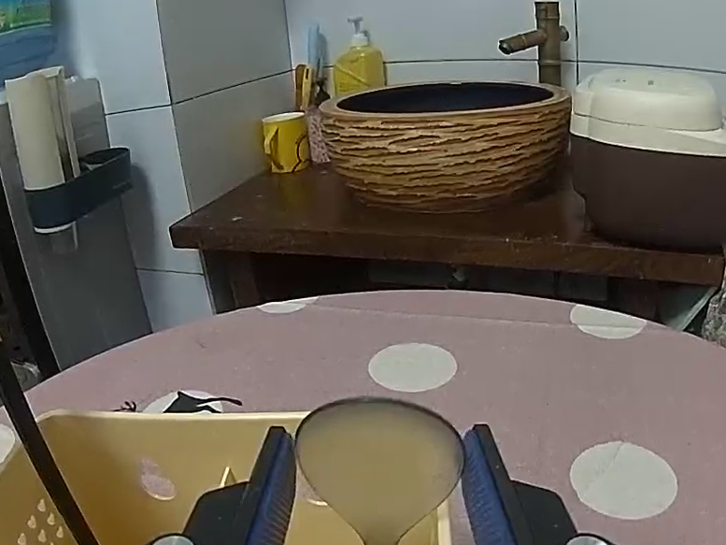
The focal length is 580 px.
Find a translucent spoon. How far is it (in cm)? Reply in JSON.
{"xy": [379, 462], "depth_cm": 11.8}
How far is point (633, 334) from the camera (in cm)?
46.6
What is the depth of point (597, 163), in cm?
59.7
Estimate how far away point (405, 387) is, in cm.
43.4
